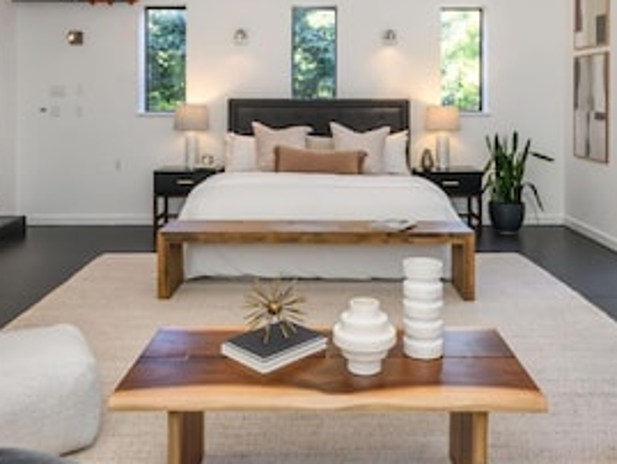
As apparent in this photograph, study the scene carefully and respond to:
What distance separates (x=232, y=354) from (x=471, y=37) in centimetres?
545

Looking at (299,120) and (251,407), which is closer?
(251,407)

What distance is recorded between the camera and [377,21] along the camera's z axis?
6.52m

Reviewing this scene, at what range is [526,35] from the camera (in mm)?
6480

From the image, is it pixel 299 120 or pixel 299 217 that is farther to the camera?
pixel 299 120

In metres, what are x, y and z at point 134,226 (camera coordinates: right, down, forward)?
(-1.78, -0.10, 6.81)

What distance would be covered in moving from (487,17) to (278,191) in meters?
3.34

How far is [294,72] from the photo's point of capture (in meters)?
6.65

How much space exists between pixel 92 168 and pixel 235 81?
68.6 inches

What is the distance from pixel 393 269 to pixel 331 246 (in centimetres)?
46

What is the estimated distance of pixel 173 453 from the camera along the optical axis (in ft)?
6.97

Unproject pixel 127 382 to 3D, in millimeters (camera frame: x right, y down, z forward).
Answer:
(-528, 424, 2026)

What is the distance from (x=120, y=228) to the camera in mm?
6685

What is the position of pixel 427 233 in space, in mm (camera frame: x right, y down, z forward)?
(767, -14, 4159)

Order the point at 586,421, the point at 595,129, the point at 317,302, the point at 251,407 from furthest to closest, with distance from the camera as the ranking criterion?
the point at 595,129
the point at 317,302
the point at 586,421
the point at 251,407

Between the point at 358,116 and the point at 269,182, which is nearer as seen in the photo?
the point at 269,182

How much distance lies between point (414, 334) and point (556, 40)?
541cm

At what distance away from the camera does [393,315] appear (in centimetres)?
393

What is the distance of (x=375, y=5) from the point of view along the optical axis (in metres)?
6.49

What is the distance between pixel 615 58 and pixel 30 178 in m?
5.82

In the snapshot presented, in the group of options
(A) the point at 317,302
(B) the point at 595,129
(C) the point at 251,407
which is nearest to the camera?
(C) the point at 251,407

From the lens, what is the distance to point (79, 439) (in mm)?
2458

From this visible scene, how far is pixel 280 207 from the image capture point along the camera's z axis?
4740mm
